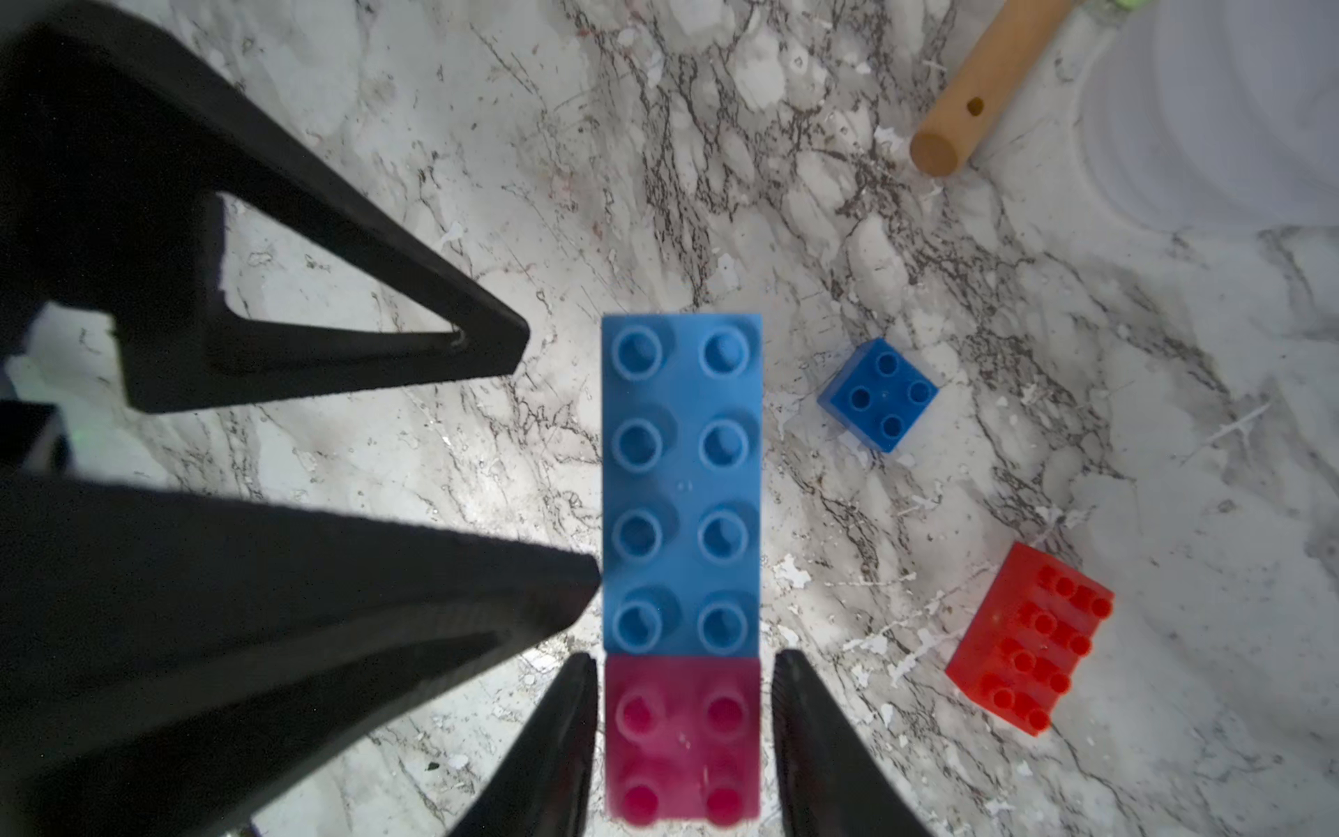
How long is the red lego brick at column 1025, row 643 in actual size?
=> approx. 6.1 cm
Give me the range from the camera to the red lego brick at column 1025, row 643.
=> approx. 18.8 cm
